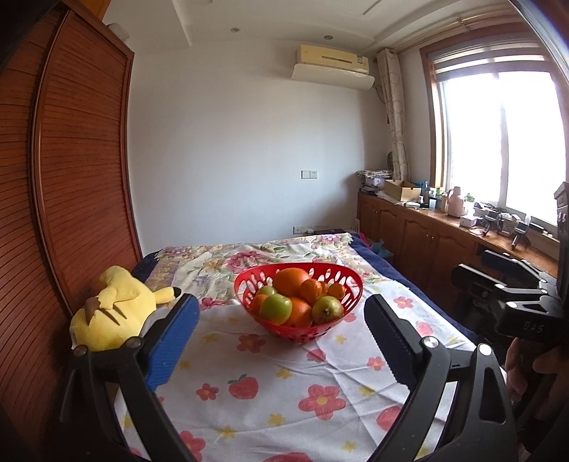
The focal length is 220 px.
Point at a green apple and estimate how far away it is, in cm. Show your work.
Location: (275, 310)
Edges: (270, 321), (283, 295)
Apparent size = √((283 - 270)² + (321 - 295)²) = 29 px
Actual size ≈ 4.5 cm
Depth = focal length · actual size / apparent size = 220 · 4.5 / 29 = 34.1 cm
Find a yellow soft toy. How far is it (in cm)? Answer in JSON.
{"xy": [113, 316], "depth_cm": 47.1}
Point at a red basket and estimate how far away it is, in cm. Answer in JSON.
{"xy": [253, 278], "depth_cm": 46.5}
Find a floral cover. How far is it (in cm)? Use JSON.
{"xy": [248, 395], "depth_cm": 26.4}
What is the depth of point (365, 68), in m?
1.67
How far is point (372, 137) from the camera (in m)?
2.14
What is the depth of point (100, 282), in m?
0.55
